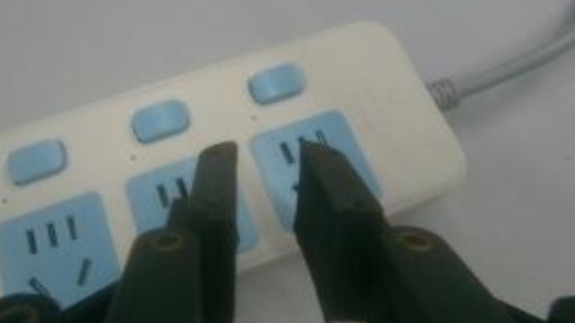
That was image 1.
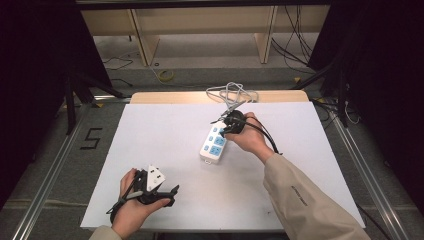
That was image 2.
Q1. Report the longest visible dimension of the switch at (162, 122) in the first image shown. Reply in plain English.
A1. It comes to about 1.9 centimetres.

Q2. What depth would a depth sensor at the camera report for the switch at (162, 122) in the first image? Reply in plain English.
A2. Close to 14.0 centimetres.

